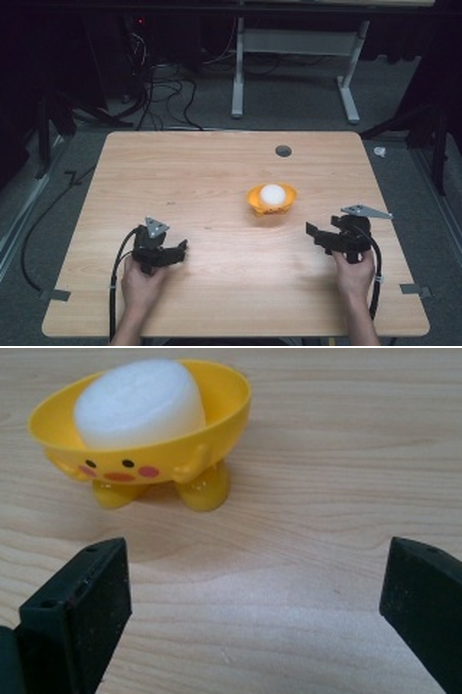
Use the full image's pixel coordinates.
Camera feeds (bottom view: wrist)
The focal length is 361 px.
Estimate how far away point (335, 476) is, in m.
0.20
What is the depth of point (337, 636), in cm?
15.0
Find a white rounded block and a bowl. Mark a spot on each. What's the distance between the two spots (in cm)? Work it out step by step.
White rounded block: at (139, 401), depth ≈ 16.9 cm
Bowl: at (177, 456), depth ≈ 16.6 cm
Difference in the image plane ≈ 3.3 cm
Depth difference = 16.9 − 16.6 = 0.3 cm
Straight-line distance = √(difference in the image plane² + depth difference²) = √(3.3² + 0.3²) = 3.3 cm
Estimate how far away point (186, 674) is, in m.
0.15
